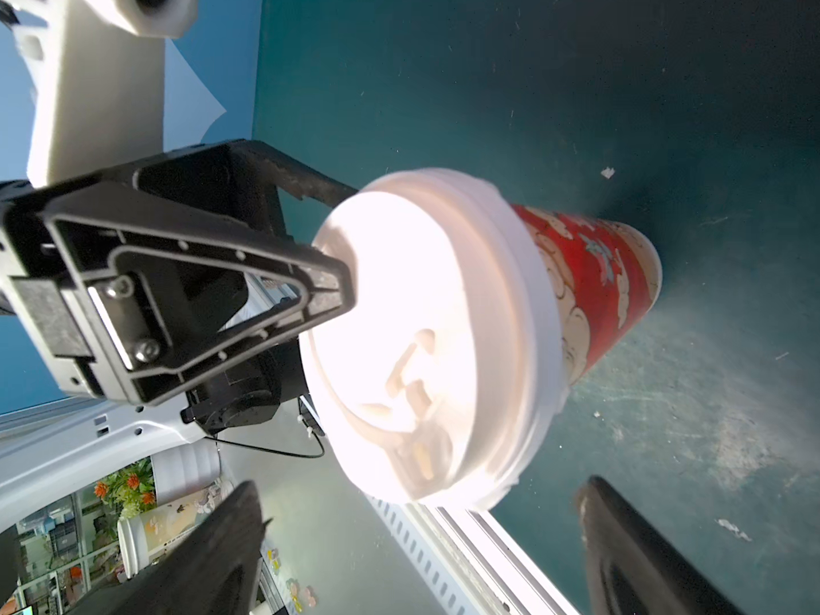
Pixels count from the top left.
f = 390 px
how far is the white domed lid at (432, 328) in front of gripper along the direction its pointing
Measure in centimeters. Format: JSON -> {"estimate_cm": 1.9}
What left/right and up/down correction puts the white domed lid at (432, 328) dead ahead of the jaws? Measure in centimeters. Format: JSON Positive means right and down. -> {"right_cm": 0.5, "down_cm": -3.9}
